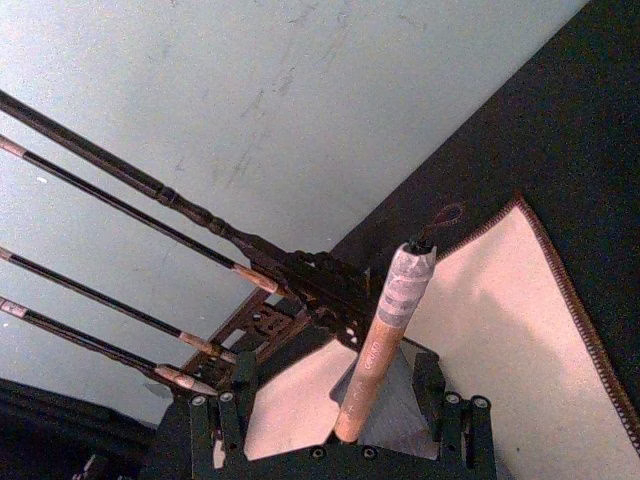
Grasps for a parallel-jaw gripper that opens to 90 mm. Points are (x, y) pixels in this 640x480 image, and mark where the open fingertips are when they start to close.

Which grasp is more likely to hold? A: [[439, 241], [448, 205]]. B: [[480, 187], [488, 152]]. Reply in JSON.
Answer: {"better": "A", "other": "misses"}

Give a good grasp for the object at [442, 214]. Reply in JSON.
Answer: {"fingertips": [[444, 242], [453, 201]]}

